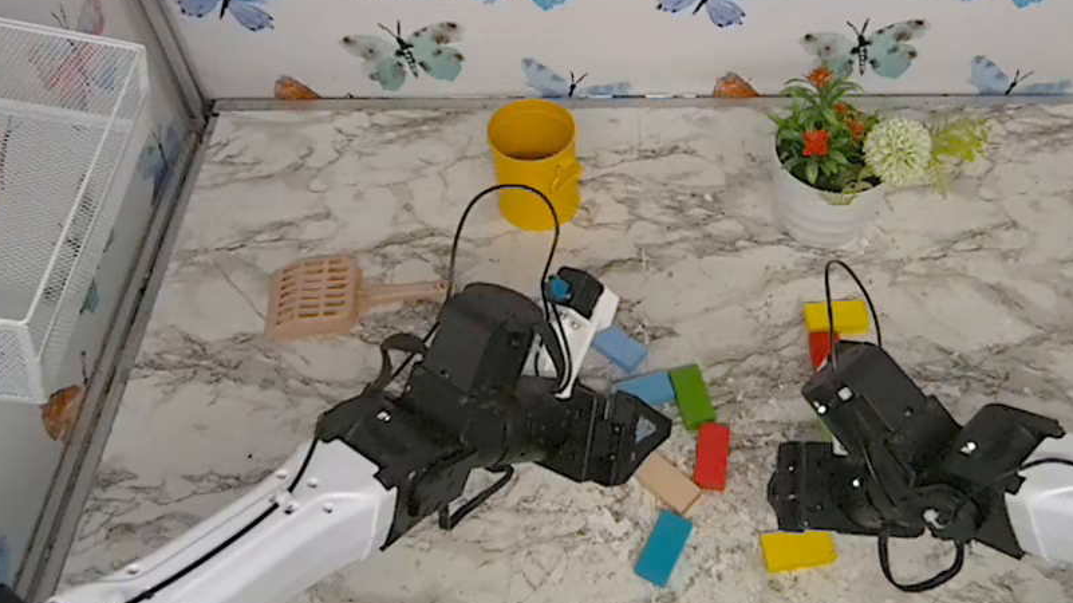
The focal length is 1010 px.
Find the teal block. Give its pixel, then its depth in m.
(662, 550), 0.890 m
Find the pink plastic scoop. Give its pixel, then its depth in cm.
(311, 296), 103.7 cm
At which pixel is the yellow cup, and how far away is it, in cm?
(537, 153), 105.7 cm
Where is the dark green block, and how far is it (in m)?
(694, 408), 0.976 m
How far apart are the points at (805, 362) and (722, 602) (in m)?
0.252
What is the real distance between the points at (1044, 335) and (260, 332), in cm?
80.1
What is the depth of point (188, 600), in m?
0.471
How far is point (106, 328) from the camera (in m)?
1.089
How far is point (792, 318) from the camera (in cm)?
104.3
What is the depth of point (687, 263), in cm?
109.0
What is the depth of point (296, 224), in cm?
112.1
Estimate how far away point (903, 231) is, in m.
1.120
